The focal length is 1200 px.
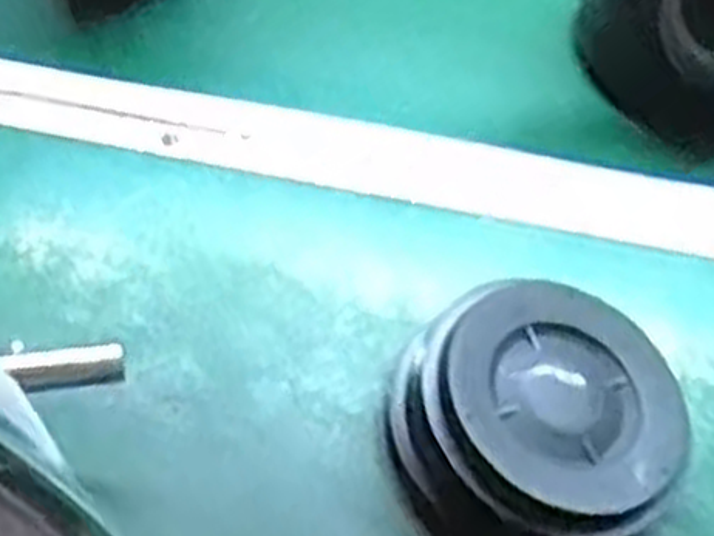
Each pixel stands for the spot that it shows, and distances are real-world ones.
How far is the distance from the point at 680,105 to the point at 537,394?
244mm

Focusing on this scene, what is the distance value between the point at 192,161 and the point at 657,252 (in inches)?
9.94

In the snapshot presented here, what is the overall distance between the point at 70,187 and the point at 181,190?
60 mm

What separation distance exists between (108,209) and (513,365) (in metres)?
0.221

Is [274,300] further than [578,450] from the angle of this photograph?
Yes

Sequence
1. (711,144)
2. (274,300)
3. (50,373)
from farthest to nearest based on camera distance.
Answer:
(711,144) → (274,300) → (50,373)

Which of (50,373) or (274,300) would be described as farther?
(274,300)

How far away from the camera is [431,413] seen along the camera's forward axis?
558 mm

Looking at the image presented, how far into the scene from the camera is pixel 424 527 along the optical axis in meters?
0.569

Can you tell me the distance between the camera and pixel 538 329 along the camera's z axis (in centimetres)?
57.9

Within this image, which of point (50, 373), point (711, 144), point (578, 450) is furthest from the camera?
point (711, 144)

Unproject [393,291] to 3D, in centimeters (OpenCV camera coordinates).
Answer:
(1.8, 1.1, 63.0)

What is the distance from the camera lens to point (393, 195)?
673 millimetres

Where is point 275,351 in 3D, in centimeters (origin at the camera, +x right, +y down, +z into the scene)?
(-4.1, 4.1, 60.2)

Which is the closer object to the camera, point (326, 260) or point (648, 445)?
point (648, 445)

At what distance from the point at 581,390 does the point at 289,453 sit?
0.136 m

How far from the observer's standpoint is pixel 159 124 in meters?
0.660

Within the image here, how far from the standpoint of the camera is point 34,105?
654mm

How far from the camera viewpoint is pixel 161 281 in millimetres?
613

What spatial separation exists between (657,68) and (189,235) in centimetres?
28.4

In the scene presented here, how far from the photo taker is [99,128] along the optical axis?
0.653 m

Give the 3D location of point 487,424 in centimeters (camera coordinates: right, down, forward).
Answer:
(5.5, 6.8, 54.9)

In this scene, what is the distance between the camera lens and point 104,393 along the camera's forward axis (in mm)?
571
